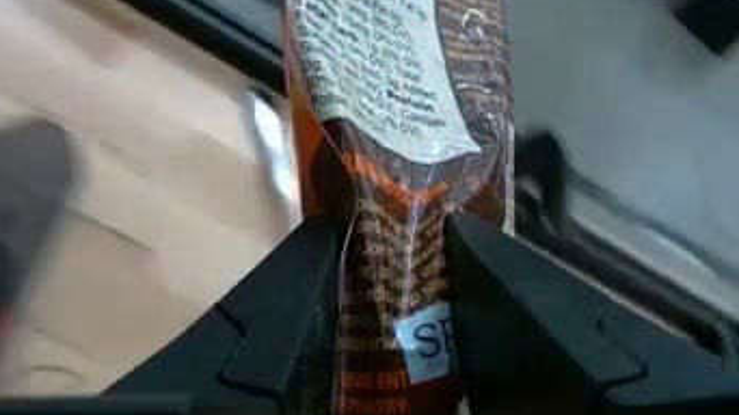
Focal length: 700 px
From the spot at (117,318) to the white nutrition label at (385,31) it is 23.0 centimeters.
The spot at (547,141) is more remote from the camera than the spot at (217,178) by 8.3 centimeters.
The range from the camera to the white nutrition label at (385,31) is 11.4 centimeters.
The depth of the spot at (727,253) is 209.3 centimeters.
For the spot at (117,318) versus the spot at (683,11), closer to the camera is the spot at (117,318).
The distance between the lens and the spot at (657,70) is 248.8 centimeters.
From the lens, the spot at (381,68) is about 11.1 centimeters away.
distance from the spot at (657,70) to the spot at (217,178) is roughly 243.7 centimeters
